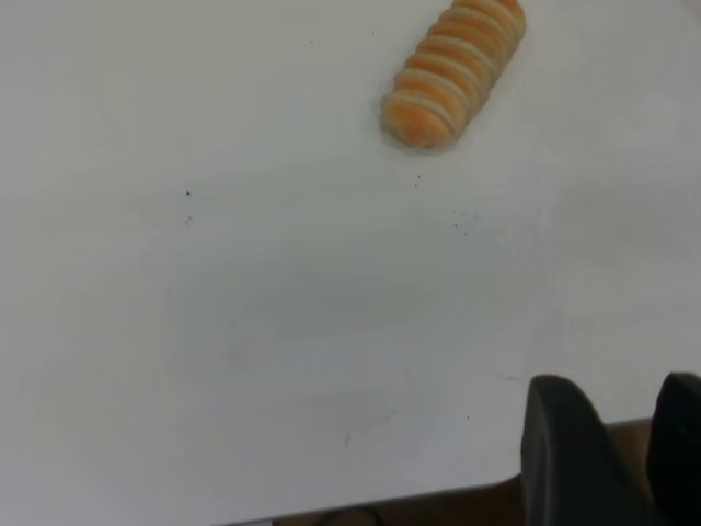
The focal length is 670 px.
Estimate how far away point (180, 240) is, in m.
0.474
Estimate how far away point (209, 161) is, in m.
0.499
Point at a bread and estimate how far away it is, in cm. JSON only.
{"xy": [444, 82], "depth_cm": 46.7}
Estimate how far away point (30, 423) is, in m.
0.424
